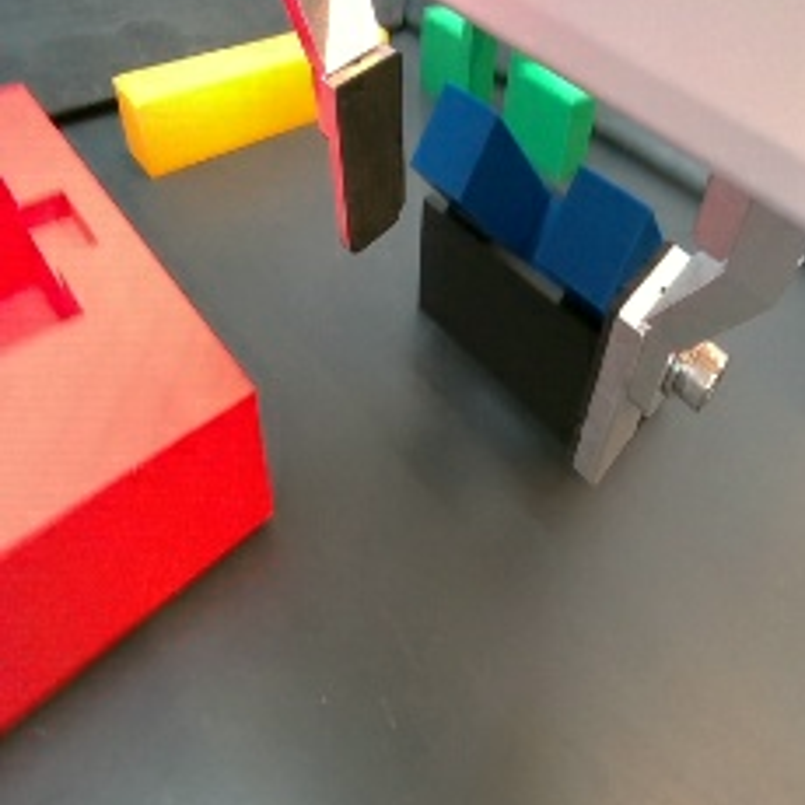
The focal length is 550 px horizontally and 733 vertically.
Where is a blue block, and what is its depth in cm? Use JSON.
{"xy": [463, 152], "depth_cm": 22.2}
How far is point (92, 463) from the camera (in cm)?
15.6
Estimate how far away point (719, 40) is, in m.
0.061
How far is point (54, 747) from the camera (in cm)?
16.5
